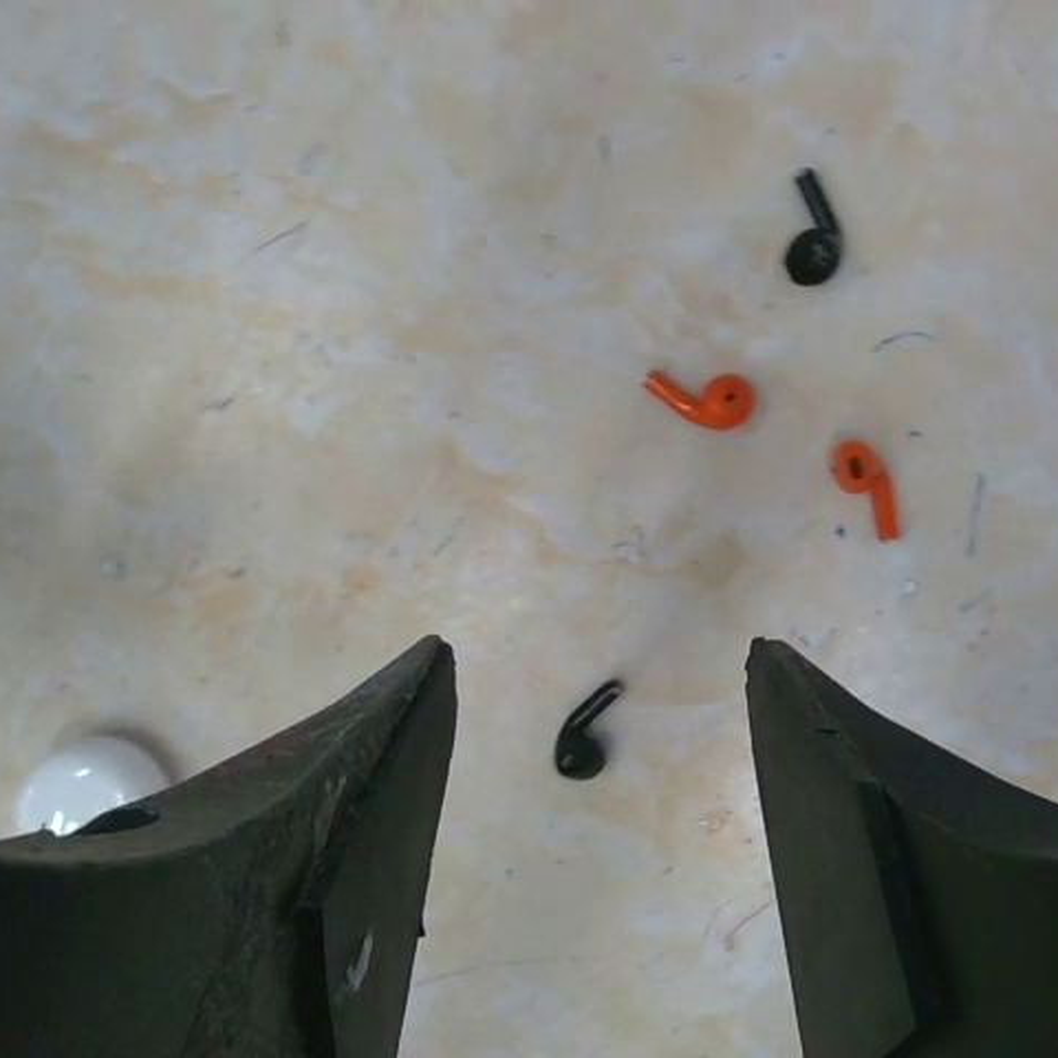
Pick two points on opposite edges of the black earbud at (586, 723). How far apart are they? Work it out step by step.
True span ≈ 2.8 cm
Endpoints: (573, 779), (595, 691)
Span in the image = √((595 - 573)² + (779 - 691)²) = 91 px
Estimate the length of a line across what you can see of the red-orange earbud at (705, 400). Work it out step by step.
True span ≈ 2.8 cm
Endpoints: (657, 398), (753, 403)
Span in the image = √((753 - 657)² + (403 - 398)²) = 96 px
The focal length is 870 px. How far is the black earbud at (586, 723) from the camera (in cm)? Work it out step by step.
Depth = focal length · true span / span in the image = 870 · 2.8 / 91 = 26.8 cm
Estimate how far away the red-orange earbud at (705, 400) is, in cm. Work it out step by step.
Depth = focal length · true span / span in the image = 870 · 2.8 / 96 = 25.4 cm
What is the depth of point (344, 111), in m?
0.260
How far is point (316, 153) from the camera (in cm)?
26.2
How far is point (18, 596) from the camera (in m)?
0.286
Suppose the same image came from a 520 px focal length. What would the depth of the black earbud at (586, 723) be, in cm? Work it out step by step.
Depth = focal length · true span / span in the image = 520 · 2.8 / 91 = 16.0 cm
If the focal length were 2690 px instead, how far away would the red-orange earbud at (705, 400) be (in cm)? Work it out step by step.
Depth = focal length · true span / span in the image = 2690 · 2.8 / 96 = 78.5 cm
